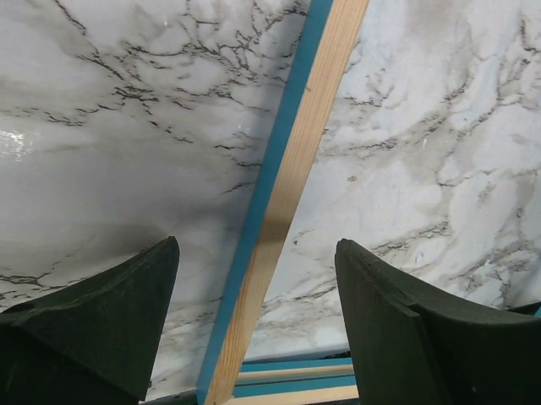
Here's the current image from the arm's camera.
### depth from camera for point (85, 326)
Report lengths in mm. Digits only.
74

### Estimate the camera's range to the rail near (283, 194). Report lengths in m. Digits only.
0.147

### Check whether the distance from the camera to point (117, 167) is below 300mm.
yes

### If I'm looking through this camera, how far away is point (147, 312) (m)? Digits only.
0.111

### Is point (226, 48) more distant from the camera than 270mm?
no

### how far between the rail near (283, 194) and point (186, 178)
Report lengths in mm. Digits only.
44

